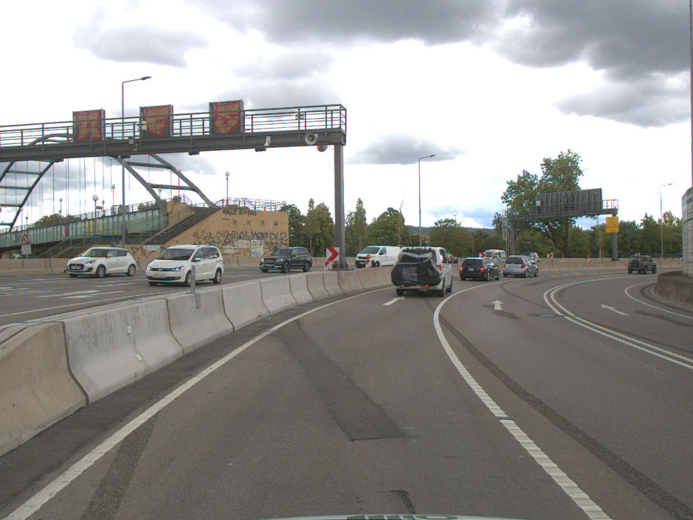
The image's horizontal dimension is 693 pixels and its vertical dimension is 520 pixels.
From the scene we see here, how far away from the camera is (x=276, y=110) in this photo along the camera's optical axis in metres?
30.3

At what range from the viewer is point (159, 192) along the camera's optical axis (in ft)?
263

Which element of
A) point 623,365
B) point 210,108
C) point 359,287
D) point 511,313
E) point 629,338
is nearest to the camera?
point 623,365

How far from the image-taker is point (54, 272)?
121 ft

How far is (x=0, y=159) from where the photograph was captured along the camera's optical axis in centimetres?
3367

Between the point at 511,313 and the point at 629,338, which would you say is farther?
the point at 511,313

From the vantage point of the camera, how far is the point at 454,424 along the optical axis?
21.4 feet

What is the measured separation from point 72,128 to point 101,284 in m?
8.15

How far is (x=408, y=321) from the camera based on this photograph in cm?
1691

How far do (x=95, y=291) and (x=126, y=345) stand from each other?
18.3m

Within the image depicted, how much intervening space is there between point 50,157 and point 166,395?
2872 cm

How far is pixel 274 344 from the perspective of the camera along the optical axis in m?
12.3

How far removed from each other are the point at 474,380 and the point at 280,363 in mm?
2916

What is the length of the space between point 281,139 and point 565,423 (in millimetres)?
25032

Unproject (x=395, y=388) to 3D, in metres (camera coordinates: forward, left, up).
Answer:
(8.21, -0.58, -1.44)

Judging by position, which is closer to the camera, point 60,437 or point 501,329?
point 60,437

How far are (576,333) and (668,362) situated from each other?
4.02 meters

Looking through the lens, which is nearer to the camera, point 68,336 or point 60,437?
point 60,437

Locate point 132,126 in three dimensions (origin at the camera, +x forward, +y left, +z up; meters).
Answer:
(32.00, 9.71, 5.76)

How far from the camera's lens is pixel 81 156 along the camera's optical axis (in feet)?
107

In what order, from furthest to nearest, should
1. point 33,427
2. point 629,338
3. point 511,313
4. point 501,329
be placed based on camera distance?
point 511,313 > point 501,329 > point 629,338 > point 33,427

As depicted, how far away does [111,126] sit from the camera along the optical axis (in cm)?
3329

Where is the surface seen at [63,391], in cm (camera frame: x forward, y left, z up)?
(679, 272, -120)
